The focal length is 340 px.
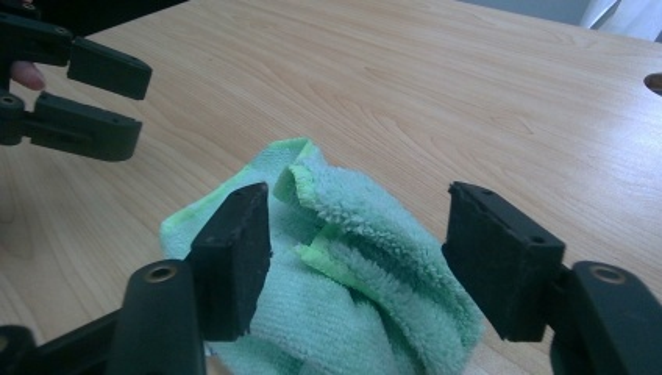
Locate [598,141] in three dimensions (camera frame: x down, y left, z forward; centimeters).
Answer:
(-3.3, -19.2, 24.0)

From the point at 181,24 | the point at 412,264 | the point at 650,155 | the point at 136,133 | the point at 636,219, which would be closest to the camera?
the point at 412,264

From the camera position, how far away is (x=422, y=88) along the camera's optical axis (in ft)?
0.978

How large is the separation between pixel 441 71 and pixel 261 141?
182mm

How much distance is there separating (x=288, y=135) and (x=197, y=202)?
90 millimetres

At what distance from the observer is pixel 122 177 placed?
0.237 metres

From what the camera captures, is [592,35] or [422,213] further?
[592,35]

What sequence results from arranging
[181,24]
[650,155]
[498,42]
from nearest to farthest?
[650,155] → [498,42] → [181,24]

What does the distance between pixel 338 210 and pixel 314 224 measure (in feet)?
0.134

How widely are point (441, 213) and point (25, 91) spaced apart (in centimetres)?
39.6

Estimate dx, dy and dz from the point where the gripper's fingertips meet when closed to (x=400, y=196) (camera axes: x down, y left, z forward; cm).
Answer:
(-0.1, -3.5, 10.1)

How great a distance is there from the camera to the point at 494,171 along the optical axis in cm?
22.5

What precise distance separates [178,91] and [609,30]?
7.070 ft

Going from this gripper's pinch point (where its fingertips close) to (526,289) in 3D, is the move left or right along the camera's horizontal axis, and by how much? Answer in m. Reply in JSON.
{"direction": "right", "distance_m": 0.030}

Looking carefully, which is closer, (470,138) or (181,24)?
(470,138)

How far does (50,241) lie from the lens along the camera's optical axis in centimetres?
20.2

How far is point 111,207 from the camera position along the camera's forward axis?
219 millimetres

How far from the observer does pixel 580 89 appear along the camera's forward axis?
286 mm

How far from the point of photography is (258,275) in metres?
0.079

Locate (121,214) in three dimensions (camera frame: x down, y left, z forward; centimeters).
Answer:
(1.8, 13.3, 21.4)

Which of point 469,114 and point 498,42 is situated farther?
point 498,42

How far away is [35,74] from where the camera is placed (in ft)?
0.617

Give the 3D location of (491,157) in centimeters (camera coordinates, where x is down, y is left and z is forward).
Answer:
(-2.1, -11.1, 23.4)

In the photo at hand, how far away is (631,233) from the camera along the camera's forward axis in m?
0.187

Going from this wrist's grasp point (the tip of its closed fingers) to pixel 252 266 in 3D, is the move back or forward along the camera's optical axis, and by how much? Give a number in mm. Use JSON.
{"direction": "back", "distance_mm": 37}

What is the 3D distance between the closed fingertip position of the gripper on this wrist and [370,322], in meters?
0.036

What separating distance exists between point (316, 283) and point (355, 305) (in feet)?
0.044
